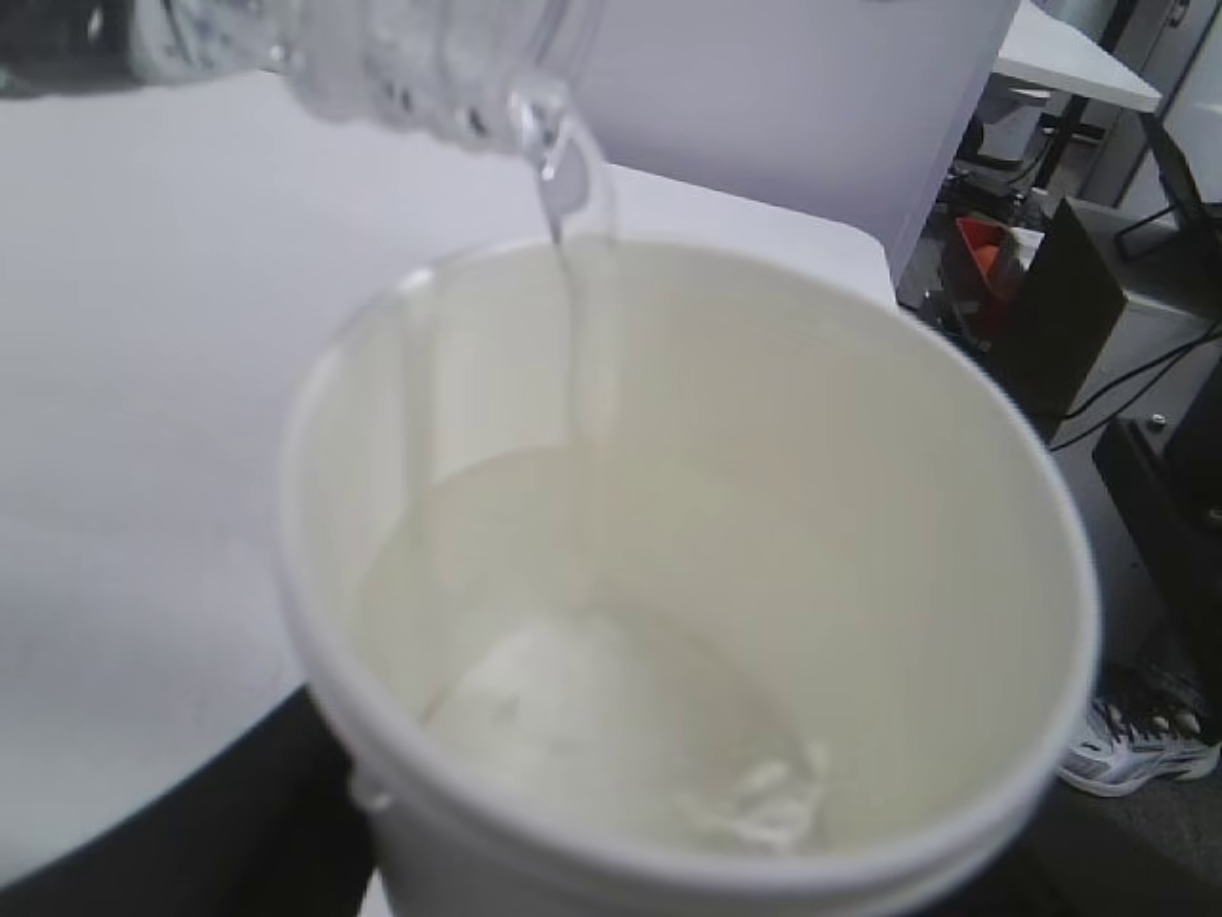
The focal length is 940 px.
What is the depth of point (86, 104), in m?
0.540
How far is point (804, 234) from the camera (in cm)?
60.4
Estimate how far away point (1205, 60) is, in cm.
162.3
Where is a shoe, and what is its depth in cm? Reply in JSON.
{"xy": [1138, 734], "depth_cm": 117.8}
